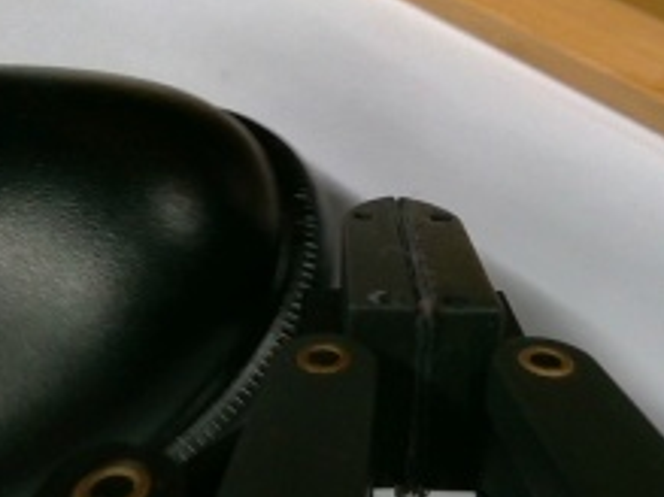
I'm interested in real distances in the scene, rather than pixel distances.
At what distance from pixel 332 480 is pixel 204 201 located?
57 mm

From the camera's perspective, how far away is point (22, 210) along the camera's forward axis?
0.091 m

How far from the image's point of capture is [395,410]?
0.263 feet

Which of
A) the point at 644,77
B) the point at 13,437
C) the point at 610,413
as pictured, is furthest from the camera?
the point at 644,77

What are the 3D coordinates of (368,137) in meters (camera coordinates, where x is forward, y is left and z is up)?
(0.151, -0.008, 0.026)

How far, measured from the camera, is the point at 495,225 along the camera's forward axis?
0.138 m

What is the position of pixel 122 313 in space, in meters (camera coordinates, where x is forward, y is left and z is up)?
(0.091, 0.029, -0.009)

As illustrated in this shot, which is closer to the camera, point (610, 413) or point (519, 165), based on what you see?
point (610, 413)

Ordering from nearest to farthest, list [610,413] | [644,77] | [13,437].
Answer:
[610,413]
[13,437]
[644,77]

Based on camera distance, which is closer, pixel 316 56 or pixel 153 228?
pixel 153 228

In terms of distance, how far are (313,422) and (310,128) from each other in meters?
0.101

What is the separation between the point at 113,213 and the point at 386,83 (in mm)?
85

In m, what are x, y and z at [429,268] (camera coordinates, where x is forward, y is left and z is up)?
(0.086, -0.013, -0.002)

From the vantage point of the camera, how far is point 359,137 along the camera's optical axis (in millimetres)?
151

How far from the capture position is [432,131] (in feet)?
0.490

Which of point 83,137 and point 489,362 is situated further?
point 83,137

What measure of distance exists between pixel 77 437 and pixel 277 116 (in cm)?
9.0

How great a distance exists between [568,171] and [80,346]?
4.08 inches

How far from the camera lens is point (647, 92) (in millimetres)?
138

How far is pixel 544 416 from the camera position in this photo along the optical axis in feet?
0.210

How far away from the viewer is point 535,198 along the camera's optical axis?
14.0cm

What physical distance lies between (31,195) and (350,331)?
0.049m

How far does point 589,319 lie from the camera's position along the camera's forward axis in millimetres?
127
